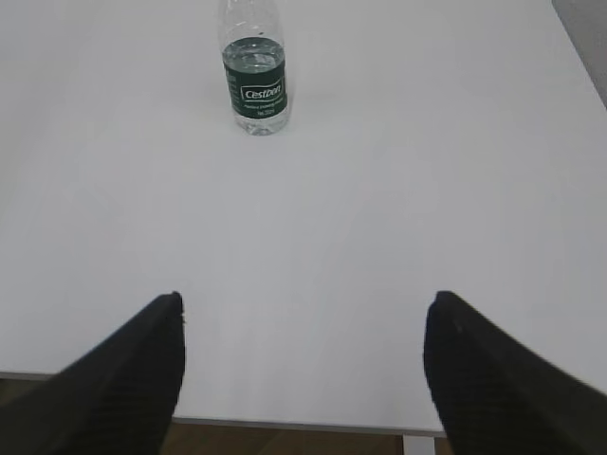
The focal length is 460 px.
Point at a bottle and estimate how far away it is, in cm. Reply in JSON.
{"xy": [251, 43], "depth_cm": 40.6}
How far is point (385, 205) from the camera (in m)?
0.422
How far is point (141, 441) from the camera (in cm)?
9.2
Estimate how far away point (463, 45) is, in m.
0.569
